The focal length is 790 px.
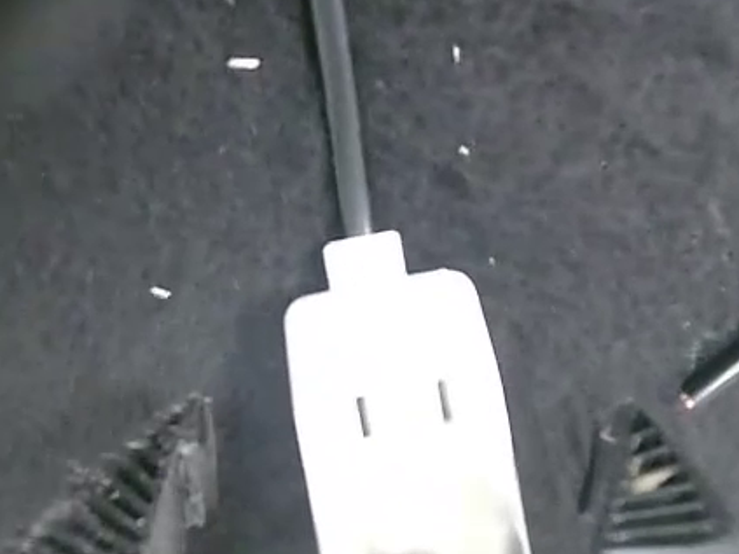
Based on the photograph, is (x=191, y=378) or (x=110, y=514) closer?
(x=110, y=514)

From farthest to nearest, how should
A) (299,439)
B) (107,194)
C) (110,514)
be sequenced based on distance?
1. (299,439)
2. (107,194)
3. (110,514)

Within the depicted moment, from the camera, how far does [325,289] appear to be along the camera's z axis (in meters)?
0.128

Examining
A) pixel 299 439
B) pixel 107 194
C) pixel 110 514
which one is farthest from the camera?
pixel 299 439

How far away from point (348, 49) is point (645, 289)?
6.3cm

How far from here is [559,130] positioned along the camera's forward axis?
124 mm

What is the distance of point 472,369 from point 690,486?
37 mm

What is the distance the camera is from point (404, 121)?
12.0 cm

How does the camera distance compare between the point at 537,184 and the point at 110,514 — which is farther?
the point at 537,184

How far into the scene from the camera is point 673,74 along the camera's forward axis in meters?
0.124

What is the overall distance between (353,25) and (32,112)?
0.047m

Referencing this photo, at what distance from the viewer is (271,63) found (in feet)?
0.372

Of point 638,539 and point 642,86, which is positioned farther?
point 642,86

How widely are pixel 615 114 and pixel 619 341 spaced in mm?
39

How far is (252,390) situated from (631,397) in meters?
0.067

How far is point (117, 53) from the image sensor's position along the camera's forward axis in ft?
0.358

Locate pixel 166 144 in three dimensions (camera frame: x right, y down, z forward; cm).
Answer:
(-3.0, -1.9, 11.5)

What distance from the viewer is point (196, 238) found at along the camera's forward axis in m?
0.121

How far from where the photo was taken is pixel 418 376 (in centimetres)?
12.8

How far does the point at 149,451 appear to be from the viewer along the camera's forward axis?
10.9cm

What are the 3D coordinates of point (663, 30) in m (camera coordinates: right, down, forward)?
(0.042, -0.035, 0.121)

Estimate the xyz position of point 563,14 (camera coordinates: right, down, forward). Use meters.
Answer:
(0.027, -0.037, 0.118)
